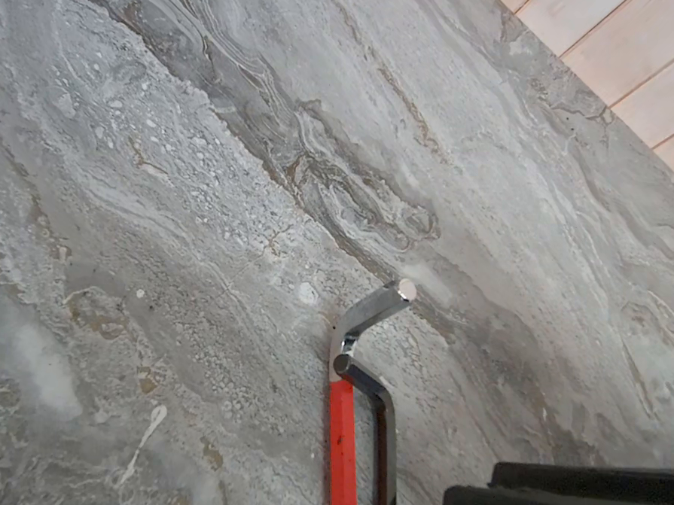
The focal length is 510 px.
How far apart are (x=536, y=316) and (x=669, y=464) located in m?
0.131

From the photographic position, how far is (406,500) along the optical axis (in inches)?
8.61

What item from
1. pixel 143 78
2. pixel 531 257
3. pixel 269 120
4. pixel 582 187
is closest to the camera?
pixel 143 78

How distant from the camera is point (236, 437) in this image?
7.36 inches

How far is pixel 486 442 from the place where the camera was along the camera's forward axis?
0.858ft

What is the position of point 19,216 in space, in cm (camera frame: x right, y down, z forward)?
(-11.6, -1.2, 17.5)

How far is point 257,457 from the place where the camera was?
0.619 feet

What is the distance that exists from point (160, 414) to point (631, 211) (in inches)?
17.48

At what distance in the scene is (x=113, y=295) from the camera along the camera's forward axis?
0.601 ft

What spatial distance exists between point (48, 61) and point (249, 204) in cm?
10.1

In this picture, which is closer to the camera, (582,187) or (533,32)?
(582,187)

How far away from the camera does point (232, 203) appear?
0.232 m

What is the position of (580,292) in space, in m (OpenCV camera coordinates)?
(0.168, 0.028, 0.373)

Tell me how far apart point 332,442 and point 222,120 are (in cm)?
15.2

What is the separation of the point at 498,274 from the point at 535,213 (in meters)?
0.079

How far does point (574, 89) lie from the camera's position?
516 mm

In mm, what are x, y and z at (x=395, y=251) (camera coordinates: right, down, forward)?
(30, 1, 282)

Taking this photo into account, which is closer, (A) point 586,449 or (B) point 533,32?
(A) point 586,449

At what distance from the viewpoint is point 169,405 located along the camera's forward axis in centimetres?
17.8

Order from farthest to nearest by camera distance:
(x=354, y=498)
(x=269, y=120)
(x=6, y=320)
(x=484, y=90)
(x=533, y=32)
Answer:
(x=533, y=32) > (x=484, y=90) > (x=269, y=120) > (x=354, y=498) > (x=6, y=320)

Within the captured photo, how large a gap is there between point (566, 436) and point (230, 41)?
27.9 centimetres

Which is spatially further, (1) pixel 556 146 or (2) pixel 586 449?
(1) pixel 556 146

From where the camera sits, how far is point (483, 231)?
1.105ft
